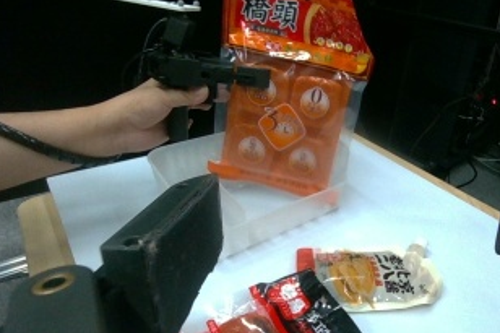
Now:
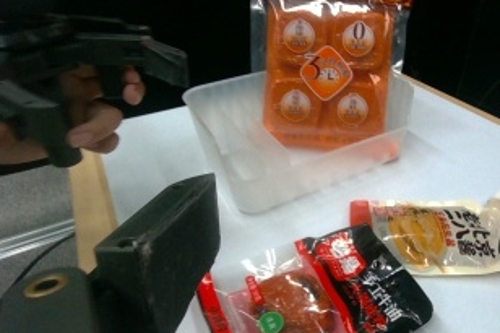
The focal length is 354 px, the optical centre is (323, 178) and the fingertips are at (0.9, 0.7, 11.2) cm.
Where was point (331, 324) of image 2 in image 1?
out of view
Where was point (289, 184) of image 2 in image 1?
[244, 234]
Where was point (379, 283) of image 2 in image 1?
[320, 320]
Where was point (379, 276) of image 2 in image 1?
[320, 314]
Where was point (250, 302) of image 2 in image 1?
out of view
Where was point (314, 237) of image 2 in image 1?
[265, 283]
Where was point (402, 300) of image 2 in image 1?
out of view
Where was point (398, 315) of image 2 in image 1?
out of view
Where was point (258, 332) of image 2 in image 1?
out of view
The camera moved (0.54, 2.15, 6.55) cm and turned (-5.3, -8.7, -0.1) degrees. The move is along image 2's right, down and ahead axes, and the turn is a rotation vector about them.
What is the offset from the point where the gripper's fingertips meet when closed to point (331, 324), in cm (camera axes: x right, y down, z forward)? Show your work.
Same point in image 1: out of view, so can't triangulate
Depth by eye ≈ 25.1 cm
Right of the camera = (x − centre x) × depth / focal length = (331 − 323) × 25.1 / 354 = 0.6 cm
Down from the camera = (y − centre y) × depth / focal length = (324 − 178) × 25.1 / 354 = 10.4 cm
From the fingertips = (right, down, depth) − fingertips = (0.6, 10.4, 25.1) − (0.9, 0.7, 11.2) = (-0.3, 9.7, 13.9) cm
Between the fingers? no
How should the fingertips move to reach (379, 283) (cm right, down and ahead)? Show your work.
Same point in image 1: (320, 320)
Lens distortion: small
With the camera's turn undone = (320, 320) rotated by (5.3, 8.7, 0.1) degrees = (373, 284)
Shift in x = 373 − 379 = -6 px, too small to triangulate
Depth by eye ≈ 27.8 cm
Right of the camera = (x − centre x) × depth / focal length = (379 − 323) × 27.8 / 354 = 4.4 cm
Down from the camera = (y − centre y) × depth / focal length = (283 − 178) × 27.8 / 354 = 8.2 cm
From the fingertips = (right, down, depth) − fingertips = (4.4, 8.2, 27.8) − (0.9, 0.7, 11.2) = (3.5, 7.5, 16.6) cm
Between the fingers? no
